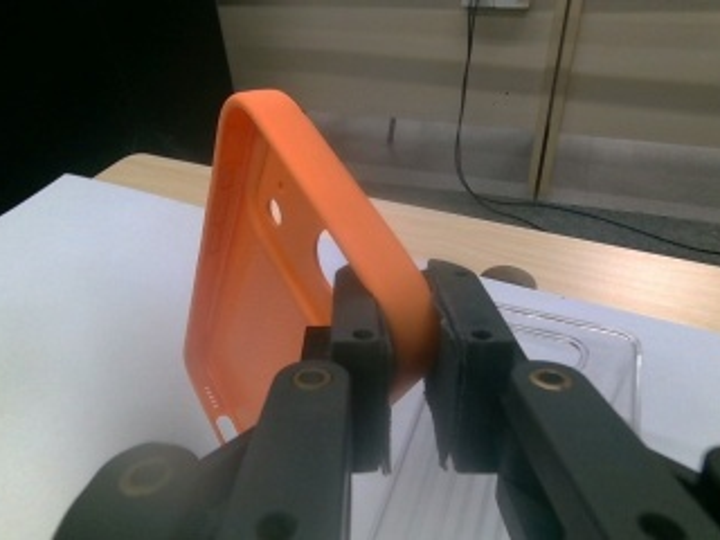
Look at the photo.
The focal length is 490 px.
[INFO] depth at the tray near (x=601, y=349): 11 in
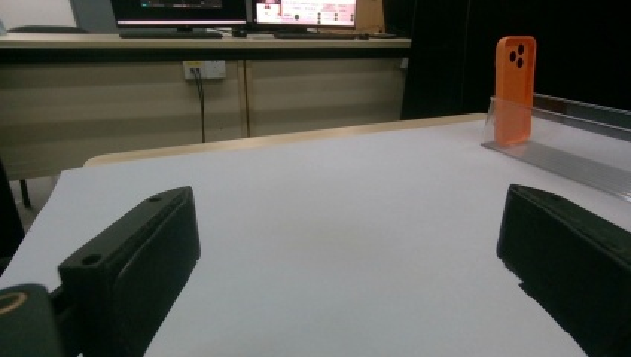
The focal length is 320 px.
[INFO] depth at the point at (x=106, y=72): 48 in
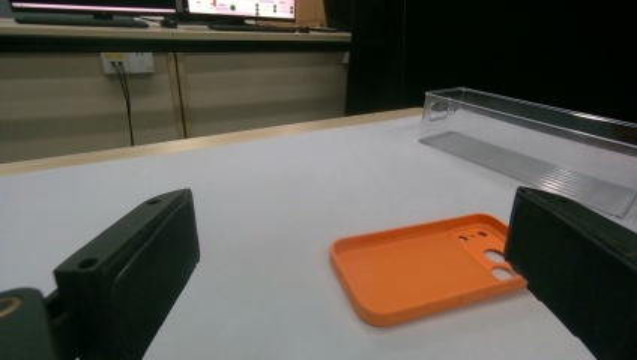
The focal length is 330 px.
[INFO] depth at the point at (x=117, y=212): 11 in
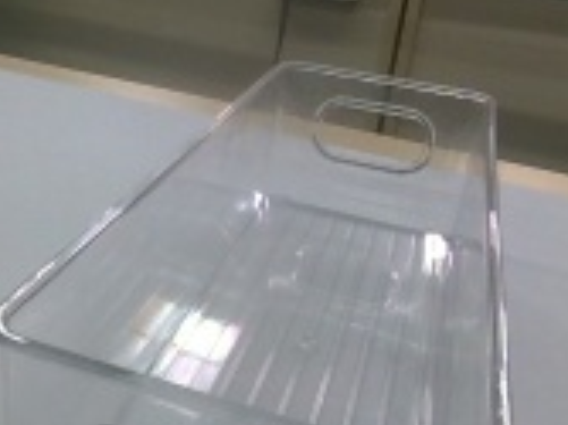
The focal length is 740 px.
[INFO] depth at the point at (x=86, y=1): 64 in
